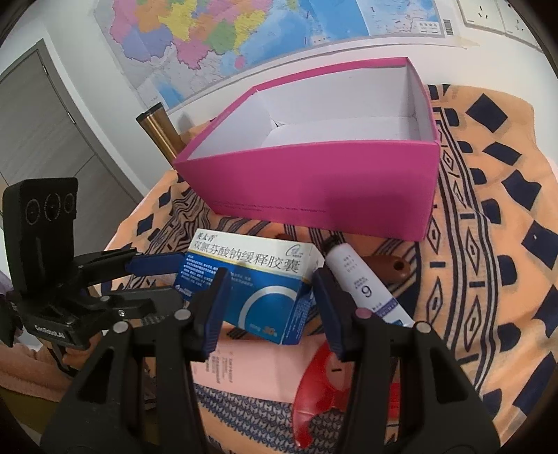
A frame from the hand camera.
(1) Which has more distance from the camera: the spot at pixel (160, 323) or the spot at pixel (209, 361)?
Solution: The spot at pixel (209, 361).
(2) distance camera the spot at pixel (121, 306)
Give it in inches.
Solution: ~3.7 inches.
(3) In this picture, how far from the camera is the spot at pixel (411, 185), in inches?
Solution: ~4.8 inches.
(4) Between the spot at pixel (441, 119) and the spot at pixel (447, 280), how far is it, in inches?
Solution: ~10.5 inches.
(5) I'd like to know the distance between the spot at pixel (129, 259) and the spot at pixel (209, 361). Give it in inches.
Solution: ~4.4 inches.
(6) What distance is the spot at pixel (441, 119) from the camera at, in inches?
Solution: ~9.1 inches.
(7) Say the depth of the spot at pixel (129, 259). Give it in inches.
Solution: ~6.3 inches.
